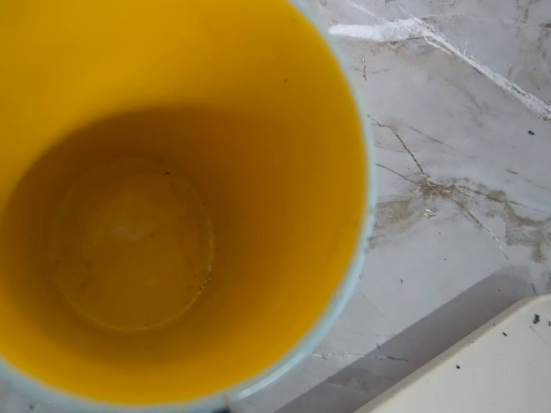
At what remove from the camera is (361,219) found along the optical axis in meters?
0.07

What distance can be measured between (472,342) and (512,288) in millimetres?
51

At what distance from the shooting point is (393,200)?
0.23 metres

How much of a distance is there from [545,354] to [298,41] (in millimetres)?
238

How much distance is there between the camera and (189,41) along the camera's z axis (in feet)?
0.28

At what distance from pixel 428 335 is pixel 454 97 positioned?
13.6 centimetres

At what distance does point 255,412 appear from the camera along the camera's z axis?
171 millimetres

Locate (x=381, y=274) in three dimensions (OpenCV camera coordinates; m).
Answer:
(0.052, 0.034, 0.215)

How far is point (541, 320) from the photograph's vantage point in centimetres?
24.7

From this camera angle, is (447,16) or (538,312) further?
(447,16)

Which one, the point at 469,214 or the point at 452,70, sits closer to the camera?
the point at 469,214

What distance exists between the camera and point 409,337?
21.3 centimetres

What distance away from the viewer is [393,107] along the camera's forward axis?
0.24 meters

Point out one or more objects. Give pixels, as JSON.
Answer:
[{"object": "mug", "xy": [132, 153]}]

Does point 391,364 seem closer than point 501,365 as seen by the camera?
Yes

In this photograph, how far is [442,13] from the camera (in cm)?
27.7

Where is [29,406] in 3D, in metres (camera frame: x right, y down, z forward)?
(-0.102, 0.079, 0.130)

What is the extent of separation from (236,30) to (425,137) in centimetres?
19.1
